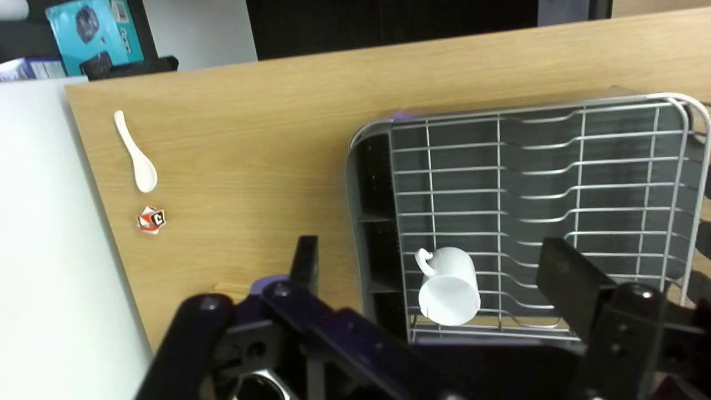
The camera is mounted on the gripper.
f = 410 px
What distance separates the cup at [450, 289] from the camera?
Approximately 19.7 inches.
From the camera, how far is the rack at [544, 194]?
Approximately 20.7 inches.
In this picture, how far from the camera is the spot at pixel [422, 239]?
Approximately 22.7 inches.
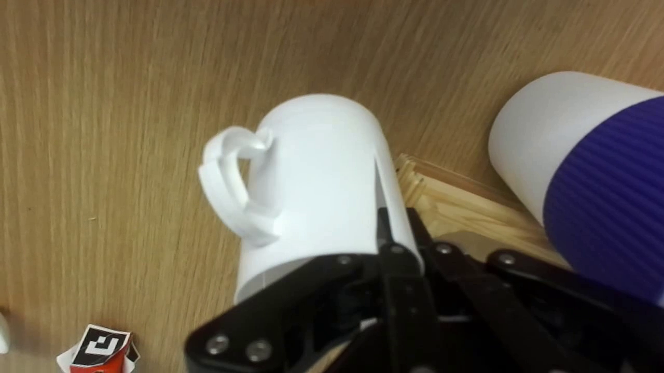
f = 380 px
What distance separates the paper cube at [101, 346] from the camera?
Approximately 10.1 inches.
From the camera, how far is the handle at [221, 194]?
Approximately 4.9 inches.
In this picture, how far from the camera is the spot at pixel [162, 185]?
Approximately 8.4 inches.
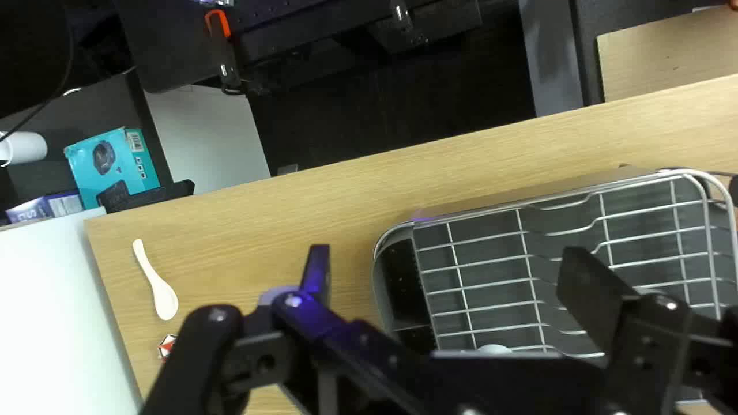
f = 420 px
What distance separates the rack at [490, 288] from the camera?
Approximately 21.5 inches.
From the camera, how far is the white spoon at [156, 282]?
Approximately 26.9 inches.
In this picture, how far from the camera is the spot at pixel [560, 222]?
Approximately 19.4 inches.
